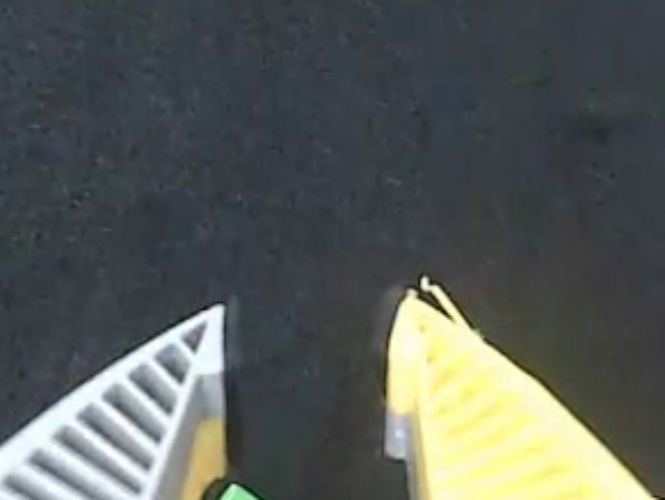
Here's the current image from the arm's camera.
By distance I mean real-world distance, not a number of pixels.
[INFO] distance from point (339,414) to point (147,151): 6.7 cm
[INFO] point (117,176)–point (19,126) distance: 2.3 cm
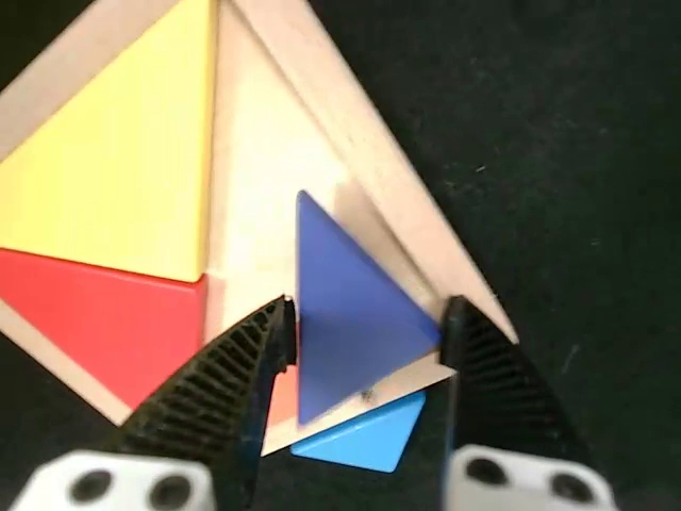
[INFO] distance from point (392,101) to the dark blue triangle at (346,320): 5.4 cm
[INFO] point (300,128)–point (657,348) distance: 12.1 cm
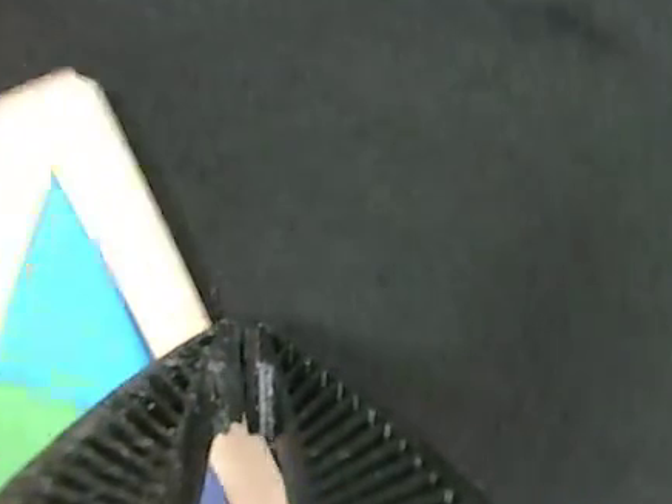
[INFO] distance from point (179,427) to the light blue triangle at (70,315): 3.8 cm
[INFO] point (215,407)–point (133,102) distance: 5.5 cm
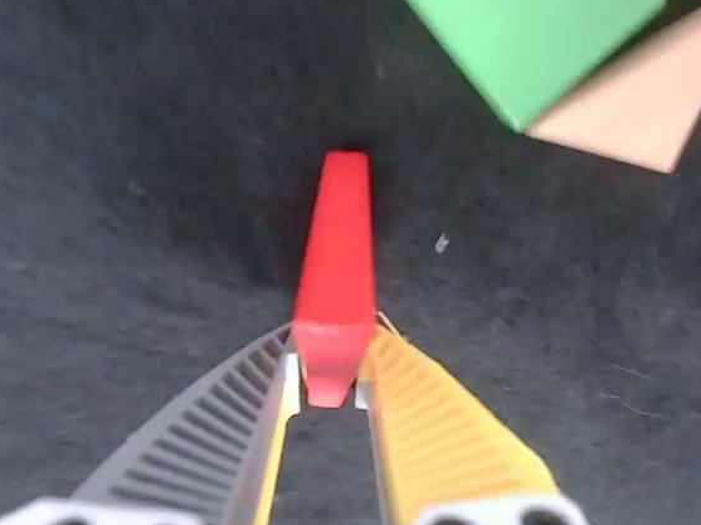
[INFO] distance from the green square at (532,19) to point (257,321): 8.3 cm
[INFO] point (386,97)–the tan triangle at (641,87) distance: 4.9 cm
